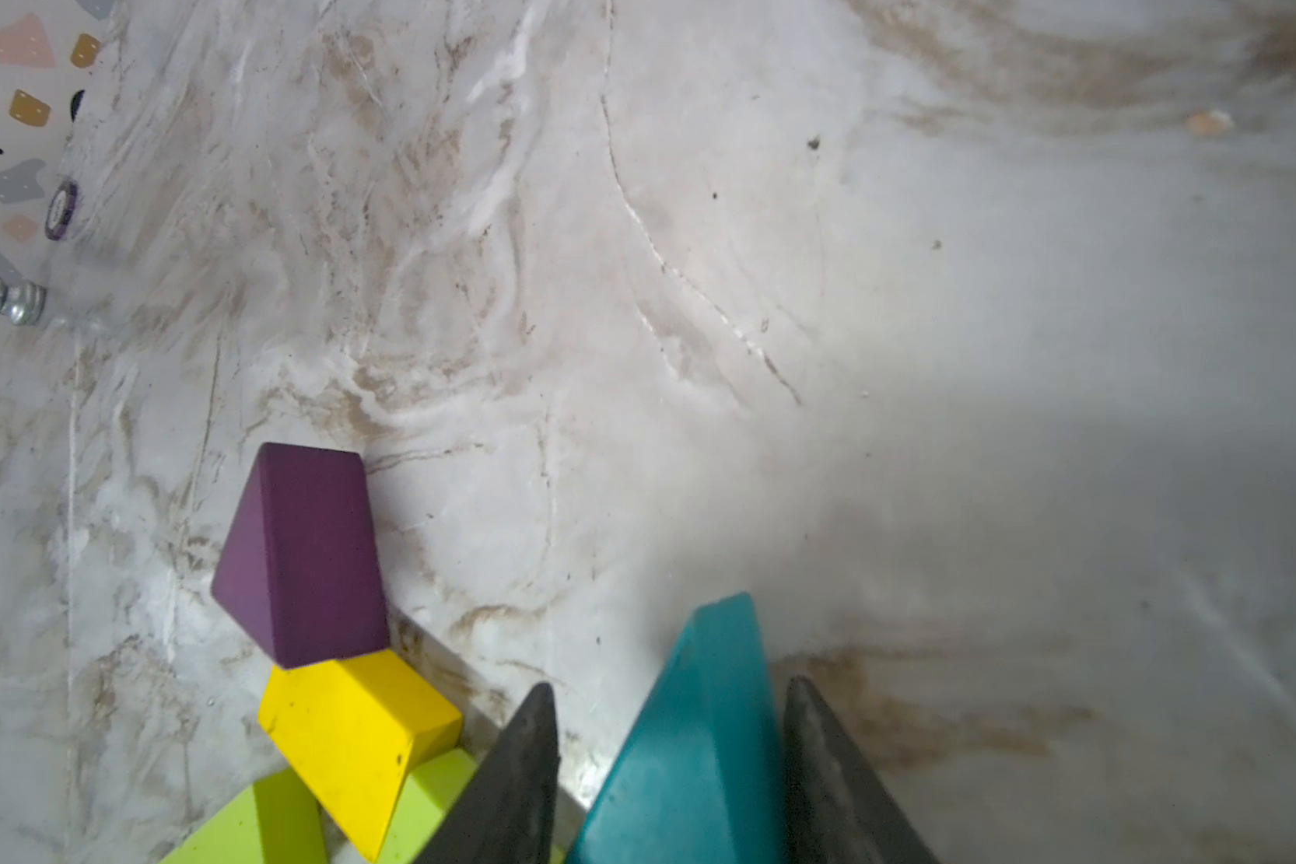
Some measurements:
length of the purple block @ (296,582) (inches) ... 2.2
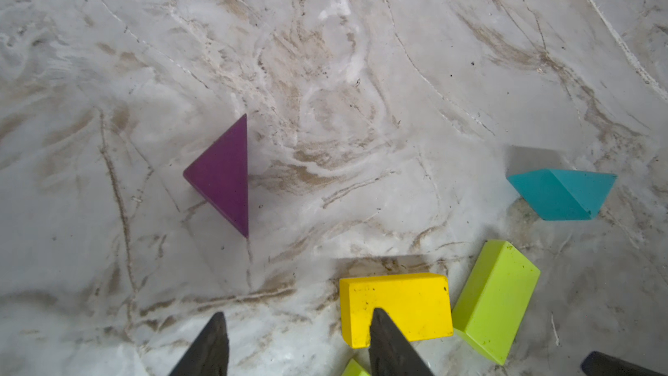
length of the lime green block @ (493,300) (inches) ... 2.4
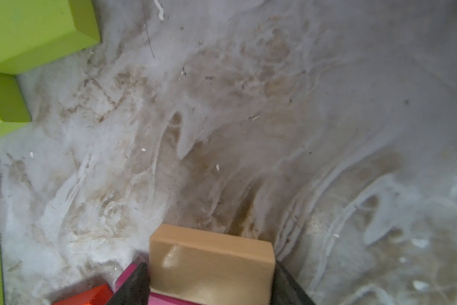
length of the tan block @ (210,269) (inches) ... 2.2
